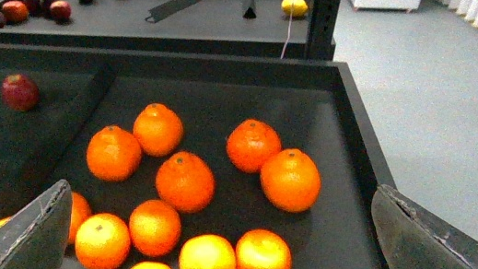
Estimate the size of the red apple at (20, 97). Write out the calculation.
Physical size ~ 9.4 cm
Endpoints: (20, 74), (20, 111)
Size in pixels = 111 - 74 = 37 px
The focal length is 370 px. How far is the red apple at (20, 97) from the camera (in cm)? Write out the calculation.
Depth = focal length * physical size / size in pixels = 370 * 9.4 / 37 = 94.0 cm
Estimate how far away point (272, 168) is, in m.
0.60
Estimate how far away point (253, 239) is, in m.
0.51
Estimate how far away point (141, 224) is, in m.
0.53
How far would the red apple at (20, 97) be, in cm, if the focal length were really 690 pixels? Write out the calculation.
Depth = focal length * physical size / size in pixels = 690 * 9.4 / 37 = 175.3 cm
